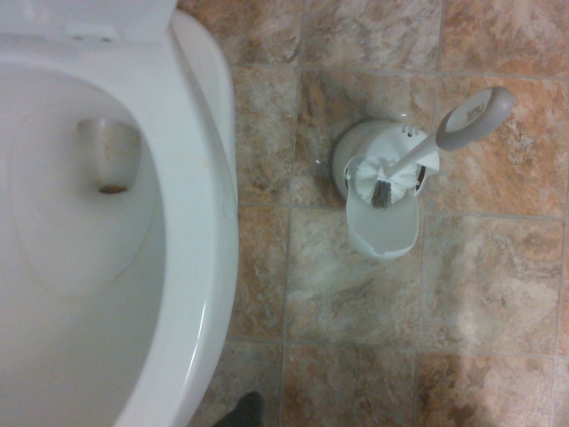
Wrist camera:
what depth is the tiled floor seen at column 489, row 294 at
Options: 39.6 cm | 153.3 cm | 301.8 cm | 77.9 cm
77.9 cm
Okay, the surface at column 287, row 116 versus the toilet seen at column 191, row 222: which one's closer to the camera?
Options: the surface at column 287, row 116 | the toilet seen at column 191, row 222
the toilet seen at column 191, row 222
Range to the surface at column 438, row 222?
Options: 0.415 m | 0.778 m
0.778 m
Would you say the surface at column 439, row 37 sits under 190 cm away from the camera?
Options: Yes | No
Yes
